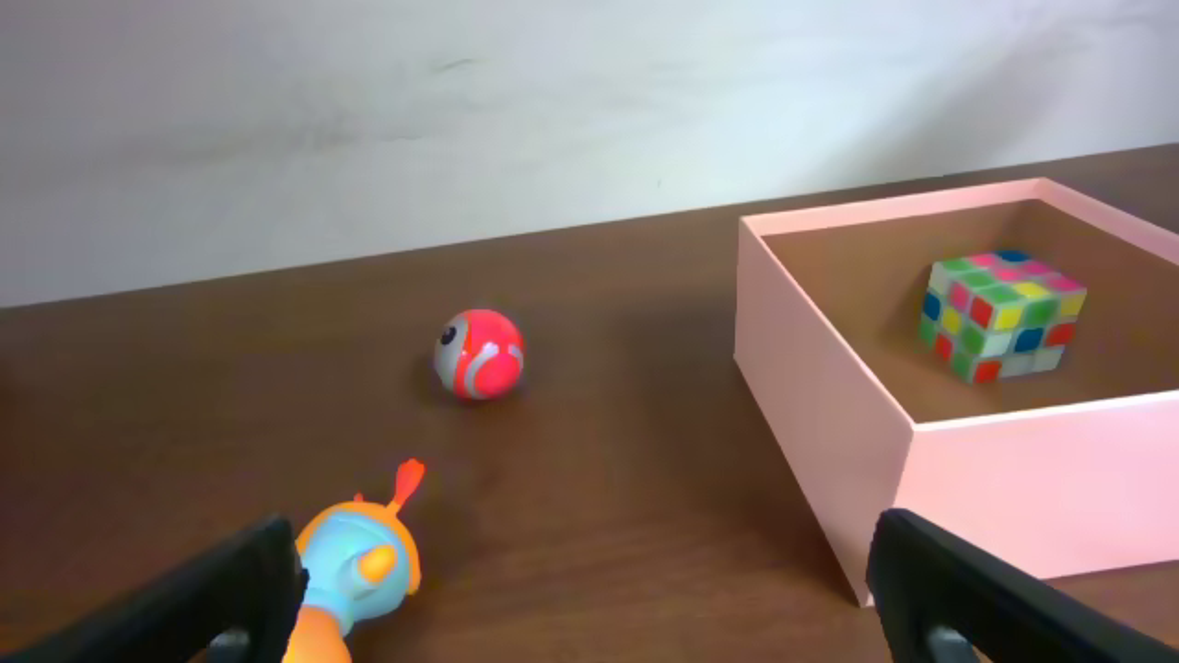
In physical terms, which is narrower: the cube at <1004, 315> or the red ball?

the red ball

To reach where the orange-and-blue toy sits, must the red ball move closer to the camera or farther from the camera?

closer

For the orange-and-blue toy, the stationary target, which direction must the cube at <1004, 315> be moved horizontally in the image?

left

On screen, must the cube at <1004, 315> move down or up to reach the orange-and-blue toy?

down

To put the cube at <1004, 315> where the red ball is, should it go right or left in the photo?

left

